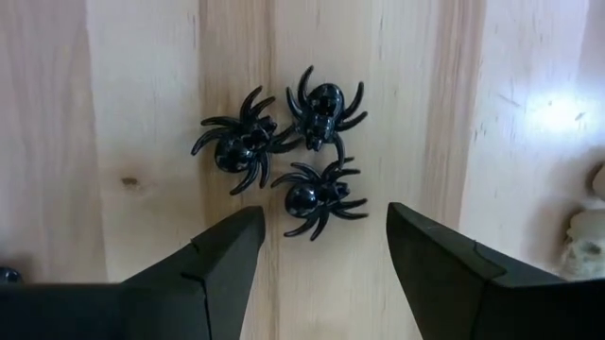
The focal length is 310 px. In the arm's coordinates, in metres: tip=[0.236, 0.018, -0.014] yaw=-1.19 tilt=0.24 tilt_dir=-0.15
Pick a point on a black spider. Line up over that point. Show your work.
Black spider: at (316, 194)
Where the gripper would land: (329, 221)
Error right in the picture: about -0.005 m
Error up in the picture: about 0.011 m
Picture right, in the arm's axes = (cos(yaw), sin(yaw)) = (cos(-1.19), sin(-1.19)) = (0.372, -0.928)
Picture up, in the arm's axes = (-sin(yaw), cos(yaw)) = (0.928, 0.372)
Move = error right * picture right + error up * picture up = -0.005 * (0.372, -0.928) + 0.011 * (0.928, 0.372) = (0.008, 0.009) m
New position = tip + move = (0.236, 0.018) + (0.008, 0.009) = (0.244, 0.027) m
Length of the move = sqrt(0.008^2 + 0.009^2) = 0.012 m
Lined up before the move (within 0.02 m)? 0.012 < 0.02, so yes
